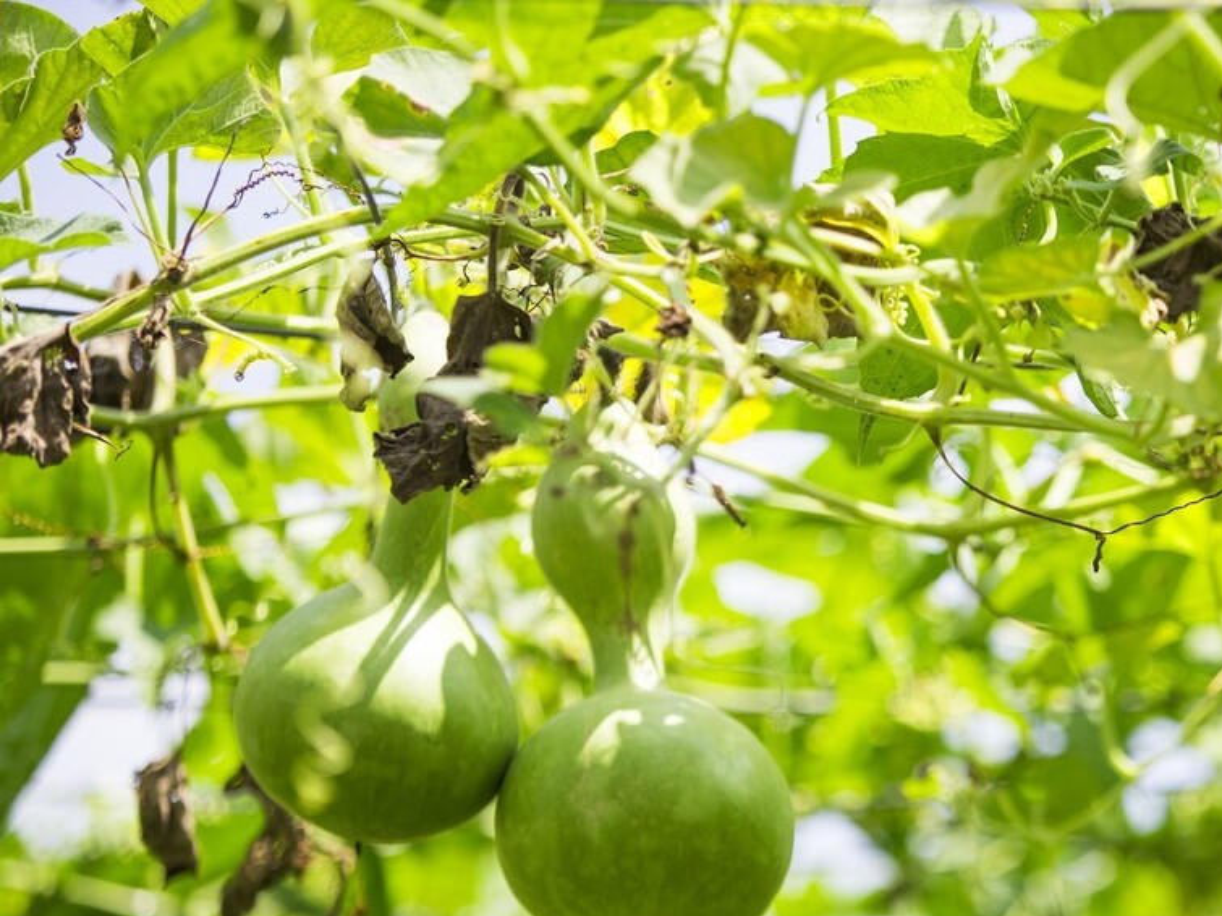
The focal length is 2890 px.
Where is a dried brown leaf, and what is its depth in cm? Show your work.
Location: (167, 816)
Edges: (157, 758), (177, 874)
Size in the image = √((177 - 157)² + (874 - 758)²) = 118 px
Actual size ≈ 6.2 cm
Depth = focal length × actual size / size in the image = 2890 × 6.2 / 118 = 151.8 cm
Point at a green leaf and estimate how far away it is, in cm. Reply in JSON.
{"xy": [1166, 368], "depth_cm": 109.9}
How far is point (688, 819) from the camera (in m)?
1.22
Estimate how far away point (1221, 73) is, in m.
1.10
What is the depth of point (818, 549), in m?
2.04
